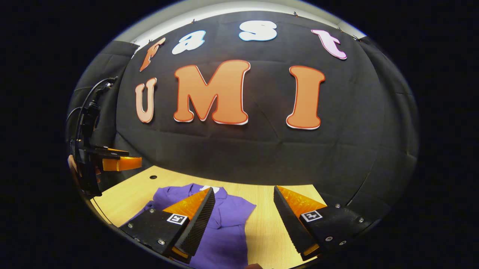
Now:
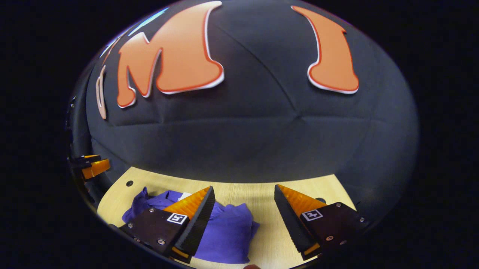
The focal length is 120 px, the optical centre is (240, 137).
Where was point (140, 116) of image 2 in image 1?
[191, 130]
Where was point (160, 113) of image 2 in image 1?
[209, 132]
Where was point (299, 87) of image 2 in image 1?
[280, 128]
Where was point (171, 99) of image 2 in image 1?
[218, 126]
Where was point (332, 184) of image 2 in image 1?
[309, 189]
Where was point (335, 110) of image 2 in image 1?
[300, 138]
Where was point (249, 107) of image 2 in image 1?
[256, 135]
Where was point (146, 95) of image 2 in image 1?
[203, 120]
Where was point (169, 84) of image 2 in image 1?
[220, 118]
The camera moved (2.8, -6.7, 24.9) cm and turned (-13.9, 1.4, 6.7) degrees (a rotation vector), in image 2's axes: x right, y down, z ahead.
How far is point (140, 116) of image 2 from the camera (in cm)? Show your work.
In image 1: (191, 130)
Lens distortion: too large to triangulate
Estimated depth: about 23.1 cm
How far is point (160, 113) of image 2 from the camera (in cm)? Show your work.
In image 1: (209, 132)
Lens distortion: too large to triangulate
Estimated depth: about 22.4 cm
